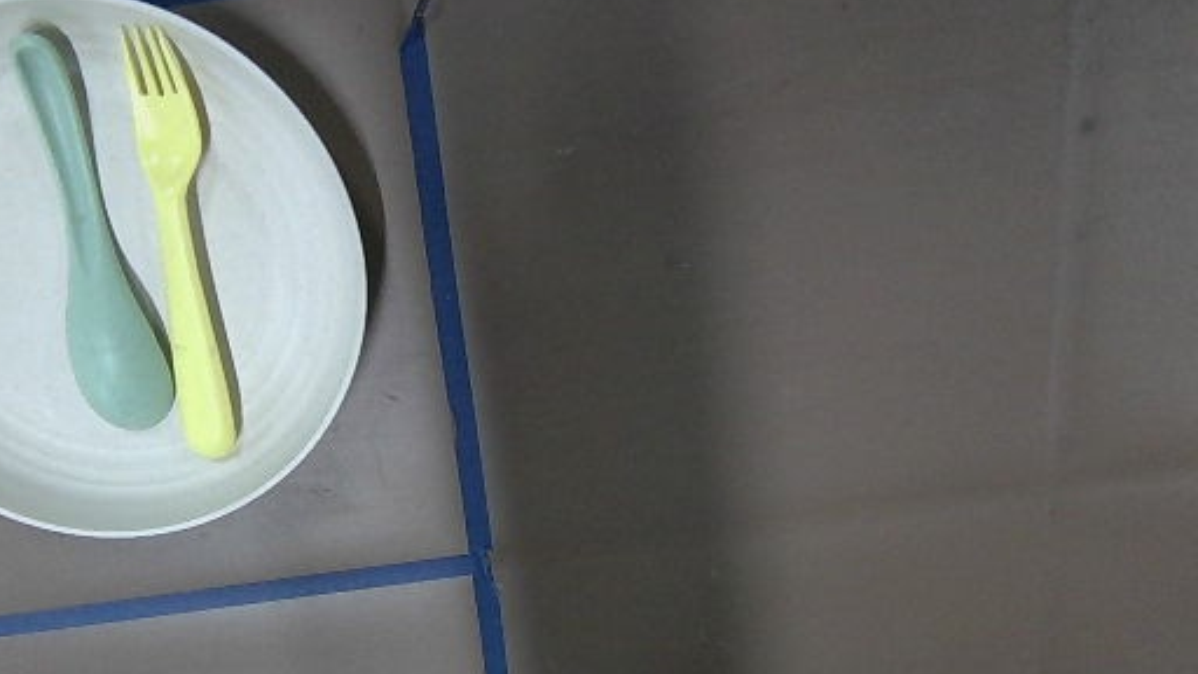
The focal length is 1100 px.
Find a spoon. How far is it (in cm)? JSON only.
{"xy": [118, 363], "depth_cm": 42.3}
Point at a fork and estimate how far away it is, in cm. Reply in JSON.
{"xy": [164, 108], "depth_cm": 38.9}
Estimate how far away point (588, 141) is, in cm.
40.9
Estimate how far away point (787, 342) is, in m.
0.44
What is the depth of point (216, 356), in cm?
42.3
